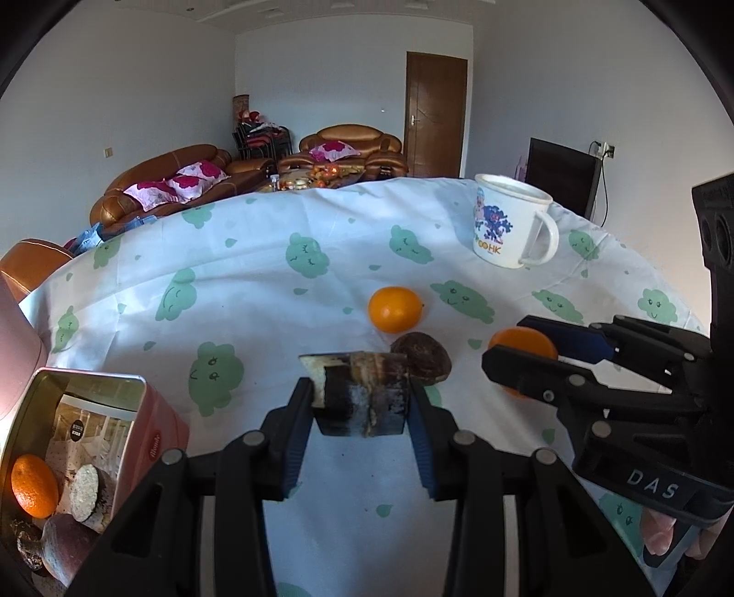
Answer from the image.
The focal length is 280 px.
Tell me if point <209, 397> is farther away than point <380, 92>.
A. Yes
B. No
B
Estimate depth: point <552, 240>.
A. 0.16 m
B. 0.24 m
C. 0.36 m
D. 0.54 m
B
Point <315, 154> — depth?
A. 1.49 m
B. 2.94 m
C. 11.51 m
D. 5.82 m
B
